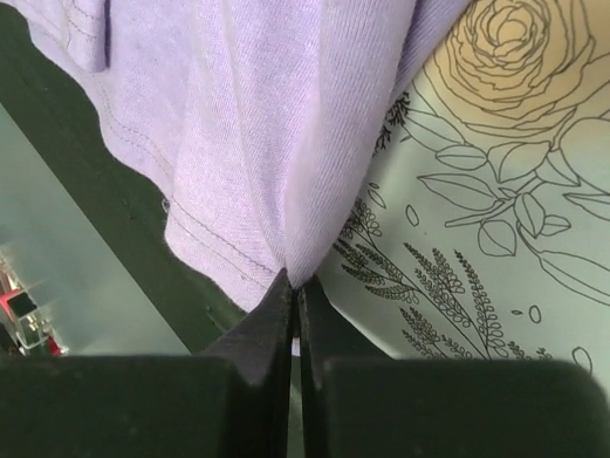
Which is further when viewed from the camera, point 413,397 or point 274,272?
point 274,272

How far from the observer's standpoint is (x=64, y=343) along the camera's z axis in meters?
0.571

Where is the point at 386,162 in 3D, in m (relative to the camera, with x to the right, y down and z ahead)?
(0.019, -0.016, 0.109)

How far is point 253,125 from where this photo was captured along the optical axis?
0.392ft

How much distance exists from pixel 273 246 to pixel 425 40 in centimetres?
7.4

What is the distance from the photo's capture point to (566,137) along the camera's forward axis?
8.0 centimetres

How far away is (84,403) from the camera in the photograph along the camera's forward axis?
0.032m

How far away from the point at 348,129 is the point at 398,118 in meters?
0.014

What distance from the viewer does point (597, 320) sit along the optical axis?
9.2cm

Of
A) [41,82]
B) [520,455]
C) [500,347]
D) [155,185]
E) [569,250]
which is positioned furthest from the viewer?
[41,82]

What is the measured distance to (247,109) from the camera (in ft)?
0.388

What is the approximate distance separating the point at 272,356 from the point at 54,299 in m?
0.481

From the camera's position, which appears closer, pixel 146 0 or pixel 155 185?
pixel 146 0

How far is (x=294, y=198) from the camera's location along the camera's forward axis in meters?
0.117

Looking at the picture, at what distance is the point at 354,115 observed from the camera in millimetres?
93

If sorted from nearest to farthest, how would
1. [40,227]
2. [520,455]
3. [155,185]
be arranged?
[520,455] → [155,185] → [40,227]

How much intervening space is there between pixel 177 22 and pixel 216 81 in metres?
0.024

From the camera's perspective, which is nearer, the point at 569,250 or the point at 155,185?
the point at 569,250

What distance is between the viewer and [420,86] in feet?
0.310

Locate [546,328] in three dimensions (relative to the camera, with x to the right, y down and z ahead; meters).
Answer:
(0.053, 0.022, 0.101)

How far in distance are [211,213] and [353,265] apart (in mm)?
51

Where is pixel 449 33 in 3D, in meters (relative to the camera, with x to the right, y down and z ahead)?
(0.027, -0.037, 0.086)
